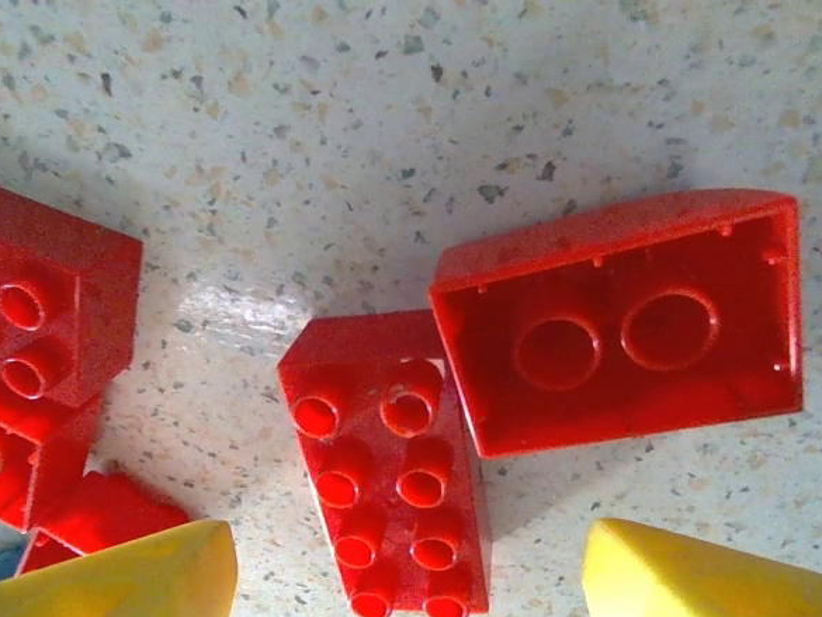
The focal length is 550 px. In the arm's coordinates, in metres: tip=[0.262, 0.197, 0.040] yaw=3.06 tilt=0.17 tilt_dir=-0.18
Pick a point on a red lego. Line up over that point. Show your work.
Red lego: pixel (640, 316)
Going straight down, the gripper lands at: (414, 515)
Error right in the image ≈ 0.034 m
Error up in the image ≈ 0.039 m
Image right, in the arm's axes = (cos(yaw), sin(yaw)) = (cos(3.06), sin(3.06)) = (-0.997, 0.082)
Image up, in the arm's axes = (-sin(yaw), cos(yaw)) = (-0.082, -0.997)
Move = error right × image right + error up × image up = 0.034 × (-0.997, 0.082) + 0.039 × (-0.082, -0.997) = (-0.037, -0.036) m
New position = tip + move = (0.262, 0.197) + (-0.037, -0.036) = (0.225, 0.161) m
Length of the move = √((-0.037)² + (-0.036)²) = 0.052 m
Lined up already (within 0.02 m)? 0.052 ≥ 0.02, so no
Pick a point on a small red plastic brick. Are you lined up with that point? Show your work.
Small red plastic brick: pixel (42, 281)
Going straight down, the gripper lands at: (414, 515)
Error right in the image ≈ -0.067 m
Error up in the image ≈ 0.041 m
Image right, in the arm's axes = (cos(yaw), sin(yaw)) = (cos(3.06), sin(3.06)) = (-0.997, 0.082)
Image up, in the arm's axes = (-sin(yaw), cos(yaw)) = (-0.082, -0.997)
Move = error right × image right + error up × image up = -0.067 × (-0.997, 0.082) + 0.041 × (-0.082, -0.997) = (0.063, -0.046) m
New position = tip + move = (0.262, 0.197) + (0.063, -0.046) = (0.325, 0.151) m
Length of the move = √(0.063² + (-0.046)²) = 0.078 m
Lined up (within 0.02 m)? 0.078 ≥ 0.02, so no
